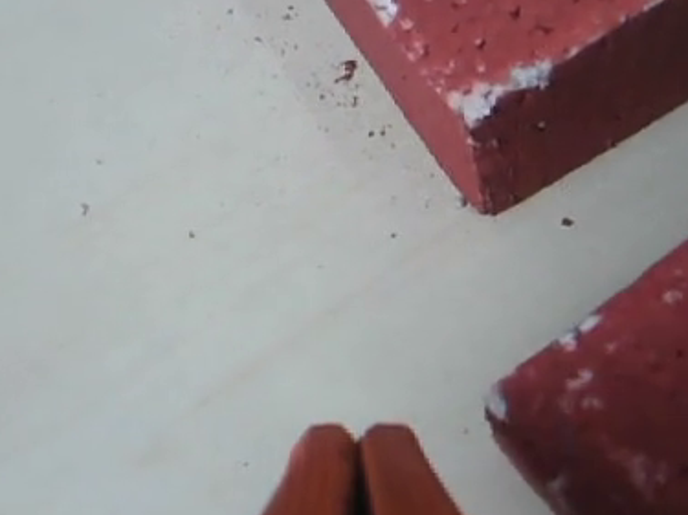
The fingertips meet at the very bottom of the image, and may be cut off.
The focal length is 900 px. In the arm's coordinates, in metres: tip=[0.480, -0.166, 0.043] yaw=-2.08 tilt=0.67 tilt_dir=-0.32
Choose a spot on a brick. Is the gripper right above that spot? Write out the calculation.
Brick: at (540, 4)
Spot straight below the gripper: (399, 509)
Offset right in the image ≈ 0.028 m
Offset up in the image ≈ 0.081 m
Image right, in the arm's axes = (cos(yaw), sin(yaw)) = (cos(-2.08), sin(-2.08)) = (-0.487, -0.873)
Image up, in the arm's axes = (-sin(yaw), cos(yaw)) = (0.873, -0.487)
Move = offset right × image right + offset up × image up = 0.028 × (-0.487, -0.873) + 0.081 × (0.873, -0.487) = (0.057, -0.064) m
New position = tip + move = (0.480, -0.166) + (0.057, -0.064) = (0.537, -0.230) m
Distance to move = √(0.057² + (-0.064)²) = 0.086 m
Lined up (within 0.02 m)? 0.086 ≥ 0.02, so no
